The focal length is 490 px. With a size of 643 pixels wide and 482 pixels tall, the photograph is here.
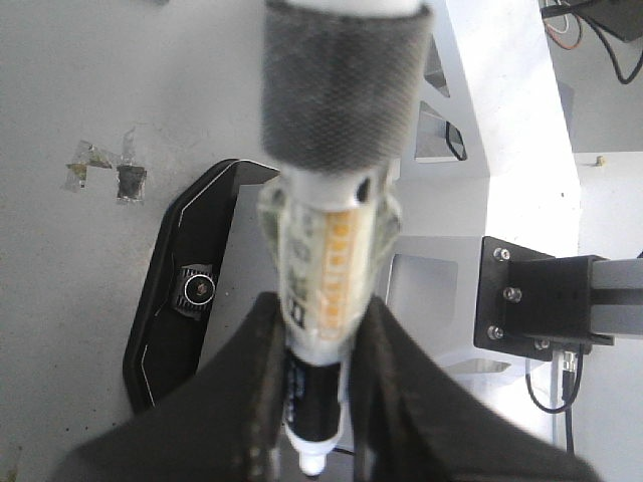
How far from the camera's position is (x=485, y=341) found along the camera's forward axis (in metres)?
0.30

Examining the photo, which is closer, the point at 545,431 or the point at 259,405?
the point at 259,405

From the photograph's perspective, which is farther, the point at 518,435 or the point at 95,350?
the point at 95,350

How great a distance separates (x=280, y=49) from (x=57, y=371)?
944 millimetres

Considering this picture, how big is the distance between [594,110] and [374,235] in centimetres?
193.2

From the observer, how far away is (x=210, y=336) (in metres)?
0.77

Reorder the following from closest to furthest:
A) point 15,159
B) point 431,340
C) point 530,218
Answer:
point 431,340 → point 530,218 → point 15,159

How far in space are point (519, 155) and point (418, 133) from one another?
0.326 ft

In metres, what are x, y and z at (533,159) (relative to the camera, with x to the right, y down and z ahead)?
(0.204, -0.057, 0.478)

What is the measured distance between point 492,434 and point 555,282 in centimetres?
24.9

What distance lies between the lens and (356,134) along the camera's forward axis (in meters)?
0.06

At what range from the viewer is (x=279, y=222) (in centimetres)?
8.2

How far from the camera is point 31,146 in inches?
34.29

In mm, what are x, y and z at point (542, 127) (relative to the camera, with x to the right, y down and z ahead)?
(206, -86, 466)

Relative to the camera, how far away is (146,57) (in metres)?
0.99

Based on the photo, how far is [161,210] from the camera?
3.157 ft

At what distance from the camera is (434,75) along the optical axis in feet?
1.42

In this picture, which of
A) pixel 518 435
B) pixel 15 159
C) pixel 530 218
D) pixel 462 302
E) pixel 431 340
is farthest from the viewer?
pixel 15 159

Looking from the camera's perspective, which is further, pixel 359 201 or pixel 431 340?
pixel 431 340

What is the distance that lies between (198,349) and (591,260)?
2.243 feet

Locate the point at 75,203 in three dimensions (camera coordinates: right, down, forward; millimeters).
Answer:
(-444, -28, 893)

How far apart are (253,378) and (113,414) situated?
3.050ft

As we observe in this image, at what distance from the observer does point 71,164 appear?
897mm
